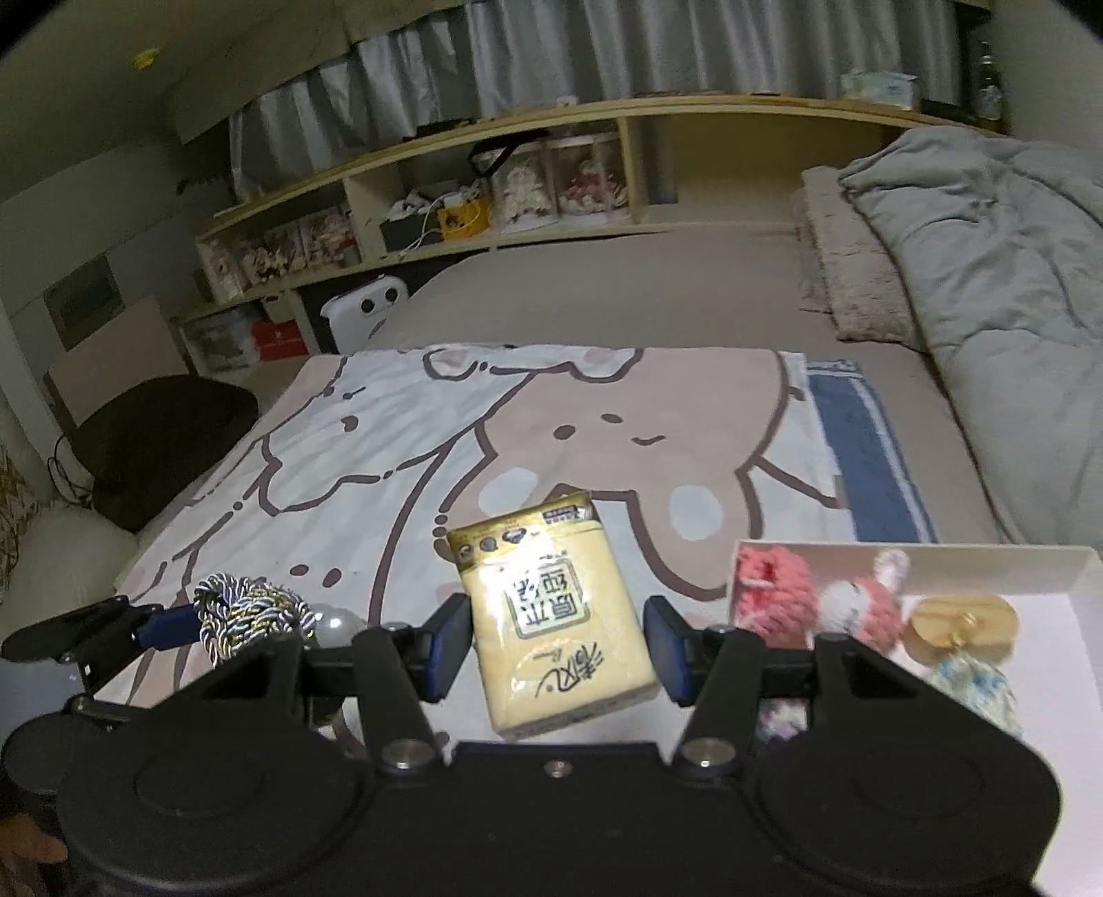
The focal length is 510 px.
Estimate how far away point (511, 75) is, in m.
1.055
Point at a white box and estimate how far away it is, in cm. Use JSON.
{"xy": [955, 571], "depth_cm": 28.2}
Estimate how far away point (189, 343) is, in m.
1.557
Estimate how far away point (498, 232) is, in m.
1.146
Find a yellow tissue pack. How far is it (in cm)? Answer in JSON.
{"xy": [560, 646], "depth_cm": 12.8}
